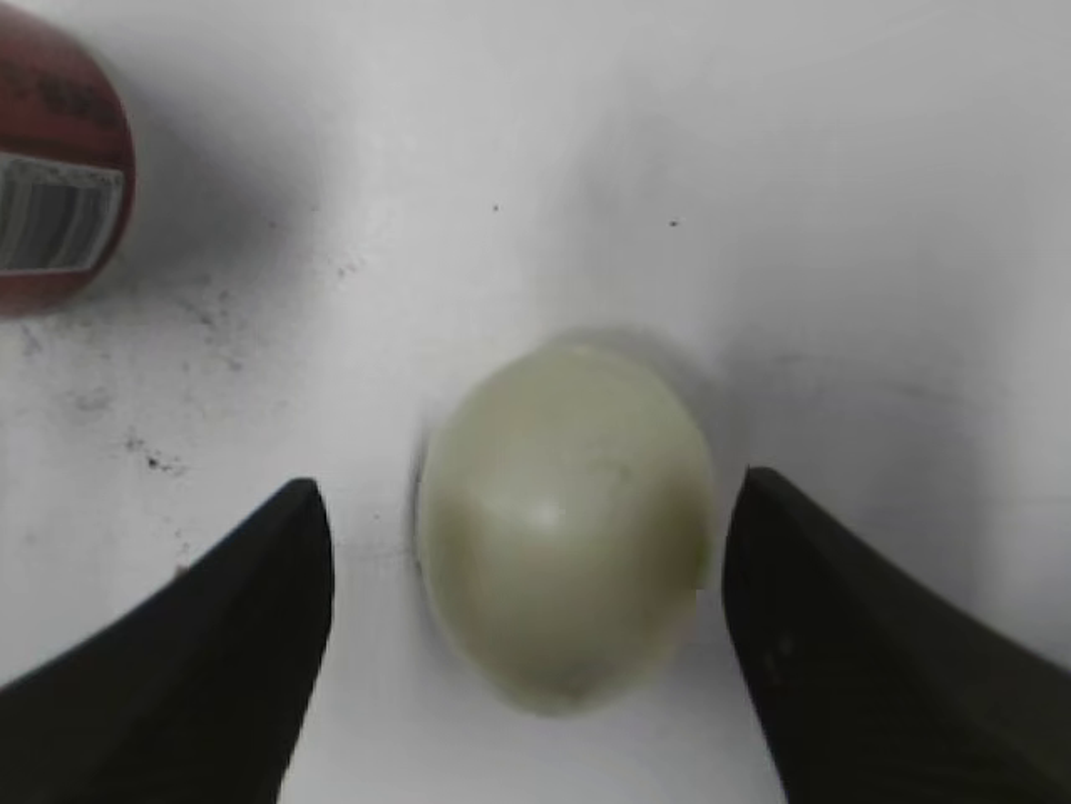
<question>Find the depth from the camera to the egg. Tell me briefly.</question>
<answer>Somewhere near 0.118m.</answer>
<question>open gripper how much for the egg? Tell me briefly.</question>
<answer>About 0.055m, judging by the image.</answer>
